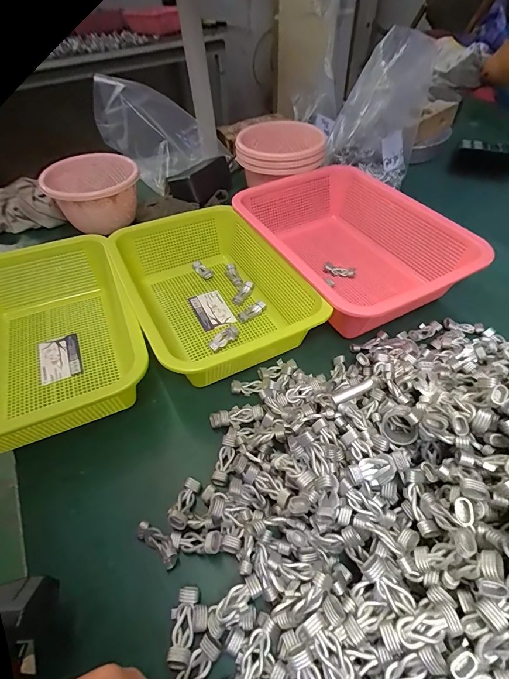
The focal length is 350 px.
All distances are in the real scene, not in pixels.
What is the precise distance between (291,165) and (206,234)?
0.179 metres

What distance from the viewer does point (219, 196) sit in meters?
0.632

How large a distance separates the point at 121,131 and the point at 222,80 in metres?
1.176

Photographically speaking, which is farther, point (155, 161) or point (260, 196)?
point (155, 161)

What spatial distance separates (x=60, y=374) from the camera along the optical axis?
39.6 centimetres

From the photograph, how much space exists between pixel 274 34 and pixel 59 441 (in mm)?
2378

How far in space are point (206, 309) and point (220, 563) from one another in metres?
0.286

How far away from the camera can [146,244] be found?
1.568 feet

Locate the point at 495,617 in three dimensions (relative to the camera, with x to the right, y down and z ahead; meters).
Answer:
(0.134, 0.155, 0.194)

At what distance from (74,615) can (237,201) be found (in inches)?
19.32

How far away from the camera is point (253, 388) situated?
38.5 cm

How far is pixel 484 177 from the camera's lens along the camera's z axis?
2.265ft

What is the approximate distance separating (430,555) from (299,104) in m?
0.838

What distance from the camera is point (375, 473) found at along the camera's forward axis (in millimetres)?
261

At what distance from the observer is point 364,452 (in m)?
0.271

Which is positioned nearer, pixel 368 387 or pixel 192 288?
pixel 368 387

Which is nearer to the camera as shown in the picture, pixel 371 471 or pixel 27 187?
pixel 371 471

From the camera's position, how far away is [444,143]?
0.748m

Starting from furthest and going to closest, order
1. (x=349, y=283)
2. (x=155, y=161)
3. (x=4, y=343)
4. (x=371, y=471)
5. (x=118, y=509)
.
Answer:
(x=155, y=161), (x=349, y=283), (x=4, y=343), (x=118, y=509), (x=371, y=471)

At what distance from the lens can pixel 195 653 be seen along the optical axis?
0.785ft

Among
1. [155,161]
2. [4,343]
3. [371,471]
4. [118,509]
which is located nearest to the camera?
[371,471]

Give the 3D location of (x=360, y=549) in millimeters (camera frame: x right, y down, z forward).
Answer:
(77, 152, 252)

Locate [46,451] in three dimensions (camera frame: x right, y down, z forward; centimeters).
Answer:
(-20.3, 10.9, 34.0)
